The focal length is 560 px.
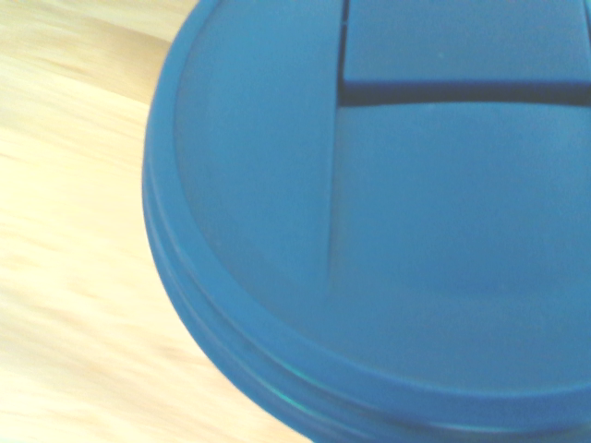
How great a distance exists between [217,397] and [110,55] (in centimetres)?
26.1

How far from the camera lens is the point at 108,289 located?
38.9 centimetres

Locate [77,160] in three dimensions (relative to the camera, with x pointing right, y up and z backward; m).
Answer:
(-0.159, 0.041, -0.409)

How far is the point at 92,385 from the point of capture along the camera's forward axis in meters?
0.379

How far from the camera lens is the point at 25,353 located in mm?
385

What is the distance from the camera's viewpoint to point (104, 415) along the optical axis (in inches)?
14.78

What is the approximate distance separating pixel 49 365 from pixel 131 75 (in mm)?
214

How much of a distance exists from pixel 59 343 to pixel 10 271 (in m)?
0.062

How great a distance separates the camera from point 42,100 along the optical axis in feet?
1.375

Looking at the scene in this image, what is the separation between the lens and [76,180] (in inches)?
15.97

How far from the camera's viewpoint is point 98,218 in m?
0.399

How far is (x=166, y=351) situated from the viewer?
0.379 m

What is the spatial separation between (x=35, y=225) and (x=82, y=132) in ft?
0.245

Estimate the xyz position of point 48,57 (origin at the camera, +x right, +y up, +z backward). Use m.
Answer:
(-0.187, 0.120, -0.426)
